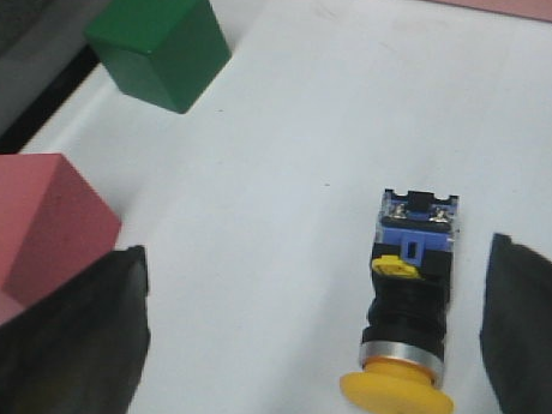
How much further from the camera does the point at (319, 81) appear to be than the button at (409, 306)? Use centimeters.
~10.8 cm
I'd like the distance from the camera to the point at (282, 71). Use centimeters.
~32.6 cm
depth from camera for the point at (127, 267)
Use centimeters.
~10.5 cm
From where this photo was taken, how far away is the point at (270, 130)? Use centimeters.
~30.7 cm
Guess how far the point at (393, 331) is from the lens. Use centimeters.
~20.3 cm
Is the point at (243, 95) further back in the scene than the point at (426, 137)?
yes
